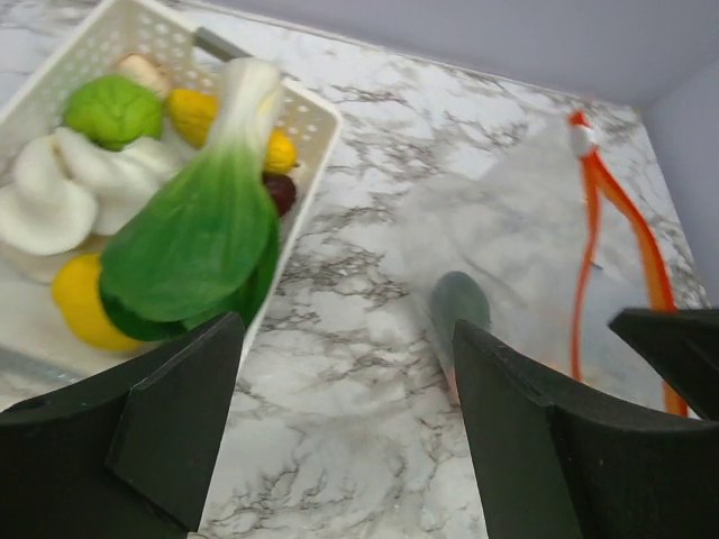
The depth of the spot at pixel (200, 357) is 113 millimeters.
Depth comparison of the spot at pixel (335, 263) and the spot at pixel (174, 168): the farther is the spot at pixel (335, 263).
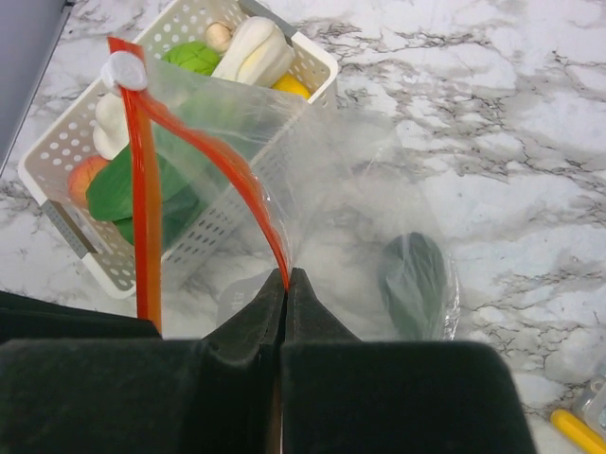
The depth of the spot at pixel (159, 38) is 406 millimeters.
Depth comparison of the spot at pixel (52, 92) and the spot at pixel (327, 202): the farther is the spot at pixel (52, 92).
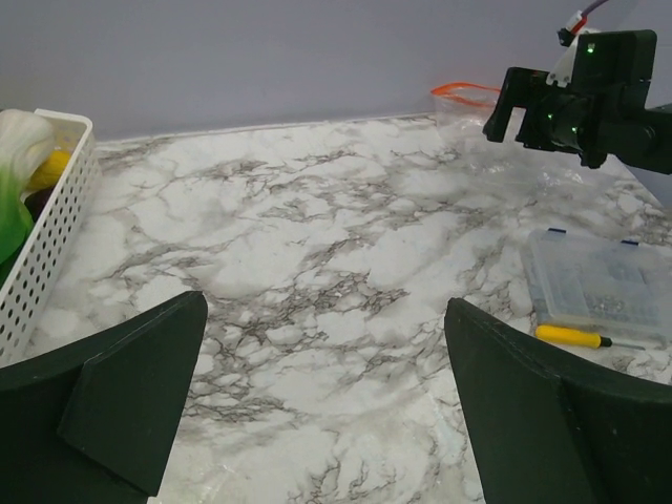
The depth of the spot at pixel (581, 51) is 437 millimeters.
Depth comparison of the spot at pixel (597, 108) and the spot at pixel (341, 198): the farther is the spot at pixel (341, 198).
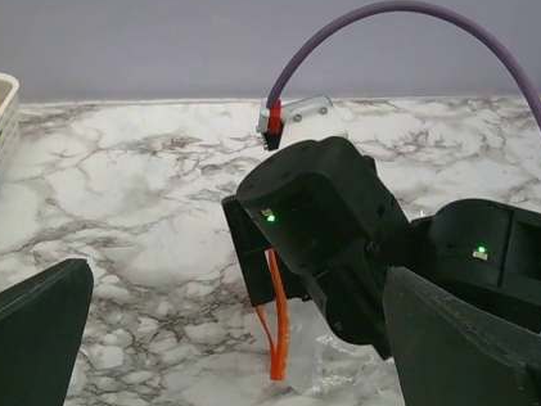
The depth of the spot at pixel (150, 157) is 614 millimeters.
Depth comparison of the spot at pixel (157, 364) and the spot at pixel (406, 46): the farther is the spot at pixel (406, 46).
